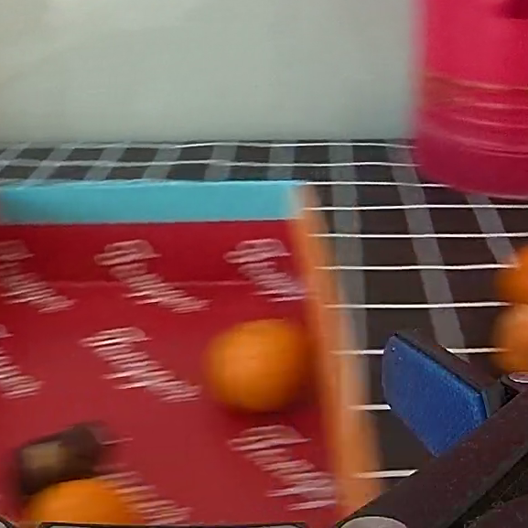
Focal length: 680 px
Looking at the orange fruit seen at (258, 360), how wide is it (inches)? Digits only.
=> 1.6
